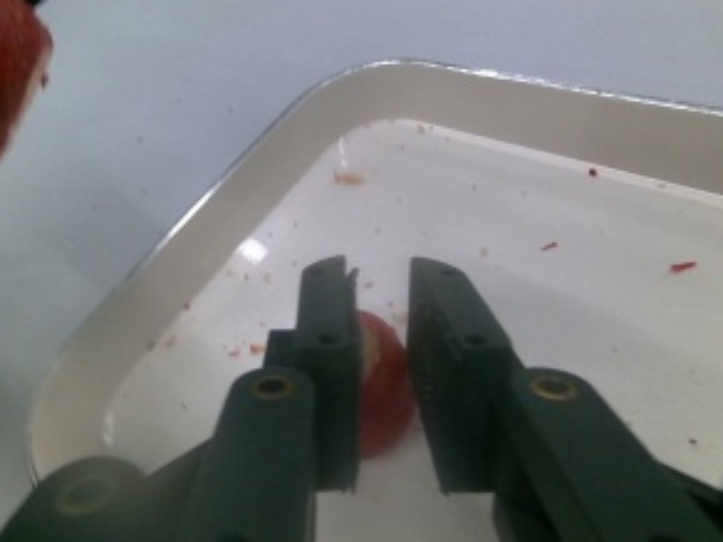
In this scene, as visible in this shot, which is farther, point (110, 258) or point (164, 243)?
point (110, 258)

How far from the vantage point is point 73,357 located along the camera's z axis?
137 mm

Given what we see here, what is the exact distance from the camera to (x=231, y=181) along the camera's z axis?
15.7 centimetres

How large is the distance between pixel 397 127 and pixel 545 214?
0.06 meters

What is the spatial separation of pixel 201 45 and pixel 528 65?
157 millimetres

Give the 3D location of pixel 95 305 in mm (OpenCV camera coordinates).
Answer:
(-87, 11, 171)

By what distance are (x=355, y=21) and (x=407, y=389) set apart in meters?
0.17

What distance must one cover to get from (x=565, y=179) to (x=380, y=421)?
0.262ft

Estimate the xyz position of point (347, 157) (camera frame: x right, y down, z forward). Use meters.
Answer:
(-0.005, -0.036, 0.170)

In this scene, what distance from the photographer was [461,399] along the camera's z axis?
7.2 centimetres

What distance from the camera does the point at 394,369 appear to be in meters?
0.10

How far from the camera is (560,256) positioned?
0.13 m

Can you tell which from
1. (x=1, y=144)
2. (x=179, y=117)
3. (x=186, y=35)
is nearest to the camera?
(x=1, y=144)

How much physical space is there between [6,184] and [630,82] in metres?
0.25

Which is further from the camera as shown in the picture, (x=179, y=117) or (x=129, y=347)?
(x=179, y=117)

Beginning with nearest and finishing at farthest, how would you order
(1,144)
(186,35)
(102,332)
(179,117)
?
(1,144), (102,332), (179,117), (186,35)

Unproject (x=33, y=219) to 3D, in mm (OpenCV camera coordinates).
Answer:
(-135, -21, 213)

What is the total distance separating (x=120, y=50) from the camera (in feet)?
0.92

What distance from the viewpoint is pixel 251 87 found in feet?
0.71

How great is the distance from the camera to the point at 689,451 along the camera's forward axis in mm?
97

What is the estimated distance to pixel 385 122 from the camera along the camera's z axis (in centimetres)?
17.4

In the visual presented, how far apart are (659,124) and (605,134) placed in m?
0.01

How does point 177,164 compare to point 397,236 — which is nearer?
point 397,236
